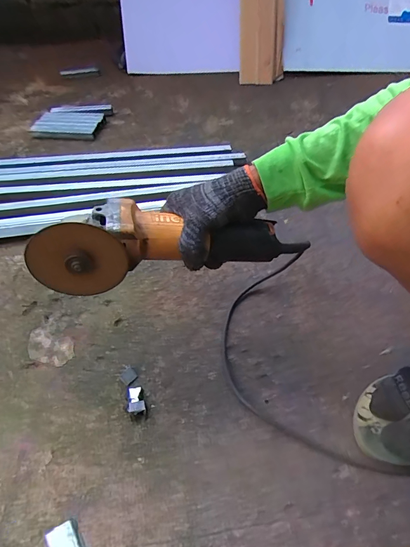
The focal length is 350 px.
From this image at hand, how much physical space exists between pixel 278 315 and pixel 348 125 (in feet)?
0.94

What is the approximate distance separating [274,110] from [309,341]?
29.72 inches

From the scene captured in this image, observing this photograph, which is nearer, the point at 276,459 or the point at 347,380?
the point at 276,459

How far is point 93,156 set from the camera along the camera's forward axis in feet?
2.63

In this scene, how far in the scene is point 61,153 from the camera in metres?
0.82

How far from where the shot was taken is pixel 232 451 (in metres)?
0.43

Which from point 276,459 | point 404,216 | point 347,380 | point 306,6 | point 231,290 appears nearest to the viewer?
point 404,216

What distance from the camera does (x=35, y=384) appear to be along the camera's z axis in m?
0.48

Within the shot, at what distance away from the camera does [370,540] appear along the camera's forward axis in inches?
14.60

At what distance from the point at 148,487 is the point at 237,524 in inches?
4.13

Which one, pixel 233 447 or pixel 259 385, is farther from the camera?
pixel 259 385

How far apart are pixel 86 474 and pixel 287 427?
24.7cm

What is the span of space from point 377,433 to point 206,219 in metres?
0.32

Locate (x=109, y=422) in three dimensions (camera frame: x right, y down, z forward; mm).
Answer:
(-121, 189, 448)

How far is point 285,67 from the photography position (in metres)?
1.09

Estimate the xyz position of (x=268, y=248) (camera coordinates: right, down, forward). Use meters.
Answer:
(0.081, -0.032, 0.452)

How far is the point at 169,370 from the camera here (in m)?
0.49

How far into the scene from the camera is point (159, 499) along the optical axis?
0.40 m

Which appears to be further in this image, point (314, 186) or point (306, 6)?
point (306, 6)

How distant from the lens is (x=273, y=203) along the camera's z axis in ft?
1.36

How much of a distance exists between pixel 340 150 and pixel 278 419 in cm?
32.8

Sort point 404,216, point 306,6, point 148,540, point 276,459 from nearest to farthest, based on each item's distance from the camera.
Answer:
point 404,216 → point 148,540 → point 276,459 → point 306,6

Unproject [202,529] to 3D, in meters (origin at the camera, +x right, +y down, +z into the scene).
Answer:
(-0.003, 0.273, 0.378)
